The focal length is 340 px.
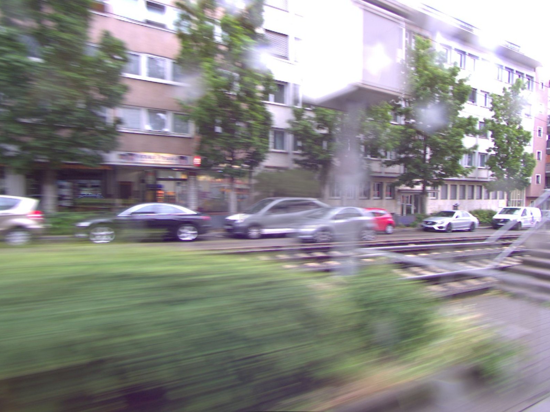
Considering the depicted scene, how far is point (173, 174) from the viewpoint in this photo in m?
24.4

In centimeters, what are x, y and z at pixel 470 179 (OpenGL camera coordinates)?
(2061, 273, -3500)

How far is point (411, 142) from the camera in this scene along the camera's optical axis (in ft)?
71.3

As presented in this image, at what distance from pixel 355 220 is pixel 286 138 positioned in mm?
20466

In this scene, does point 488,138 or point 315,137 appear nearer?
point 315,137

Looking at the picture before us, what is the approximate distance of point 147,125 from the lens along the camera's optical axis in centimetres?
1917

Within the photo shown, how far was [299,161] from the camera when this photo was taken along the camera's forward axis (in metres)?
21.0

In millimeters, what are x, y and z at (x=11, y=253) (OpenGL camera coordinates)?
(-6765, -1164, -8905)

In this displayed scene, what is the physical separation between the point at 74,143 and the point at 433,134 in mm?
19490

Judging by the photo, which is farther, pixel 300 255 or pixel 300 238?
pixel 300 238

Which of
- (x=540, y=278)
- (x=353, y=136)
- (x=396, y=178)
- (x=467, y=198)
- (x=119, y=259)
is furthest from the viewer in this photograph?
(x=467, y=198)

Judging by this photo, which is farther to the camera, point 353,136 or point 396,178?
point 396,178

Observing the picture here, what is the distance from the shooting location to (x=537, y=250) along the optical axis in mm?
6475

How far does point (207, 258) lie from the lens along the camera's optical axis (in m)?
8.86

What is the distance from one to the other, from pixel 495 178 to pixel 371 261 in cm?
3295

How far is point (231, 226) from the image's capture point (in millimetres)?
14774

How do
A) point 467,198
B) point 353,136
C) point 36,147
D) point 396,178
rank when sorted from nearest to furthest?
point 353,136 → point 36,147 → point 396,178 → point 467,198

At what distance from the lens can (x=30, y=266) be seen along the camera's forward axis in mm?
7337

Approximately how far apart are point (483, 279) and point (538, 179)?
44581 mm

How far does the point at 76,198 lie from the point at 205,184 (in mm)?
8569

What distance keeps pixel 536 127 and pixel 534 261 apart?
45.2m

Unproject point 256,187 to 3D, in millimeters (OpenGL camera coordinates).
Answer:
(-1227, 1219, -22927)

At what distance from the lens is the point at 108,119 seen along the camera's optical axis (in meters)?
18.1
